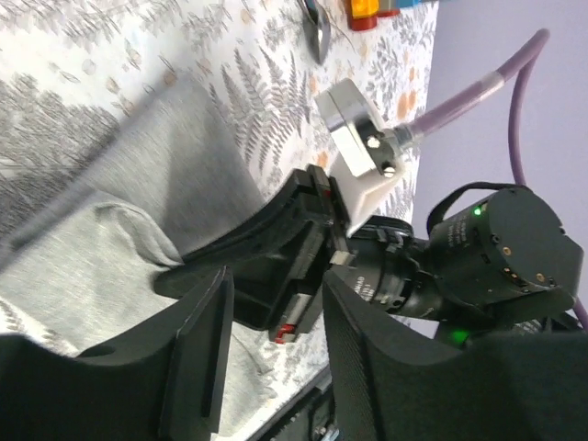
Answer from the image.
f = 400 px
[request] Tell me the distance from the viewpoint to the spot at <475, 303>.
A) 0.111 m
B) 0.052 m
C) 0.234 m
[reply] C)
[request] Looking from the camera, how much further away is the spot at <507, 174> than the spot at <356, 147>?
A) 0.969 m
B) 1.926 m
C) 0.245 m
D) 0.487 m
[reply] D)
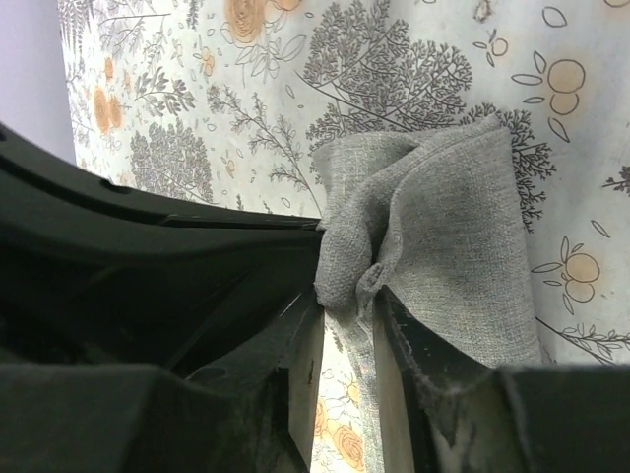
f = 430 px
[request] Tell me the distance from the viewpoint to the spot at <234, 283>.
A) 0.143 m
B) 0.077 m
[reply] A)
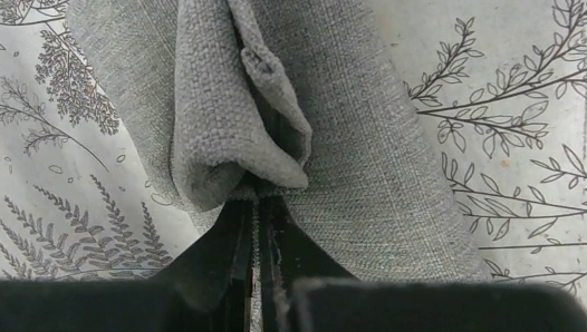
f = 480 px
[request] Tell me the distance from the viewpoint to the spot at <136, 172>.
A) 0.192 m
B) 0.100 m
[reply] A)
